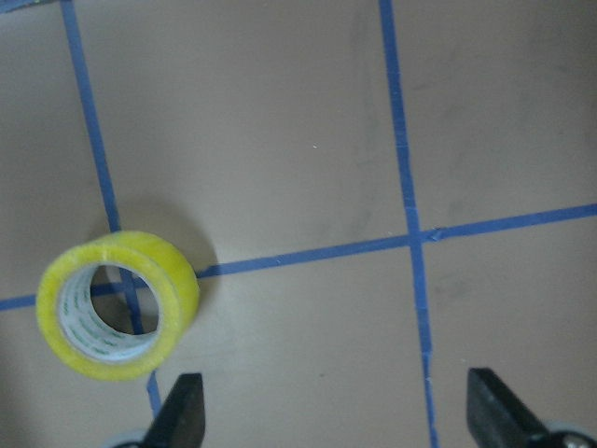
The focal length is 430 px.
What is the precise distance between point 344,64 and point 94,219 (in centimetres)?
24.1

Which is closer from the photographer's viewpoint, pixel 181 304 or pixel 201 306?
pixel 181 304

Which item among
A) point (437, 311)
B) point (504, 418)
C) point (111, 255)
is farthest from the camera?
point (437, 311)

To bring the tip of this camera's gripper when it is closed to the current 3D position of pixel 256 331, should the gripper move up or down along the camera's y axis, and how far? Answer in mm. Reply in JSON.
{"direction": "down", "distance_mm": 37}

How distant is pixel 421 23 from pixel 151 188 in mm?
250

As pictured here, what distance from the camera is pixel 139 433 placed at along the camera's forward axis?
1.295 ft

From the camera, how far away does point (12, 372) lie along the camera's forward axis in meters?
0.386

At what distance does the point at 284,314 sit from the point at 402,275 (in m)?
0.106

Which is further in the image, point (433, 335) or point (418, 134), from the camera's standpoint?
point (433, 335)

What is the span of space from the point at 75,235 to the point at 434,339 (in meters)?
0.320

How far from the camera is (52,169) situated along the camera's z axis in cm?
35.4

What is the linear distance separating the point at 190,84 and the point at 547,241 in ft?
1.041

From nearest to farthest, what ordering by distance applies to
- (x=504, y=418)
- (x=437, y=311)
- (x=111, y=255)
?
(x=504, y=418) → (x=111, y=255) → (x=437, y=311)

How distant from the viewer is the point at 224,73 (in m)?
0.339

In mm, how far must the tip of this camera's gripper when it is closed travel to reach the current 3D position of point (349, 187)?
214

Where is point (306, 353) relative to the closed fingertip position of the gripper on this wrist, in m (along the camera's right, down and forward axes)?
(-0.009, 0.056, 0.219)

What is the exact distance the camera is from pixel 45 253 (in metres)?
0.367

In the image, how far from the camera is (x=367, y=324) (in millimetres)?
372

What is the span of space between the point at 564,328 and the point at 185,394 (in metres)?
0.357

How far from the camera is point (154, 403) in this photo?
15.32 inches

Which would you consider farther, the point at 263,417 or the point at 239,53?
the point at 263,417

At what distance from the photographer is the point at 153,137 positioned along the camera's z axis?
1.143ft

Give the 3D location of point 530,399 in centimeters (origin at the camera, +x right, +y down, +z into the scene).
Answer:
(20.1, 15.9, 38.2)

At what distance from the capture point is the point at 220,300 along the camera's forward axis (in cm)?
37.2

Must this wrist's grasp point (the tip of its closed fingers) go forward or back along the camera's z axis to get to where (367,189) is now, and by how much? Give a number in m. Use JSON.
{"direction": "forward", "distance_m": 0.193}

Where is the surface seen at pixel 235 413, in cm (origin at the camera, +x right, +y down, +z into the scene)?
(-6.2, 17.4, 38.9)

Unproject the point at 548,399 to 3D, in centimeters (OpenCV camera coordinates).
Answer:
(21.8, 15.9, 38.1)
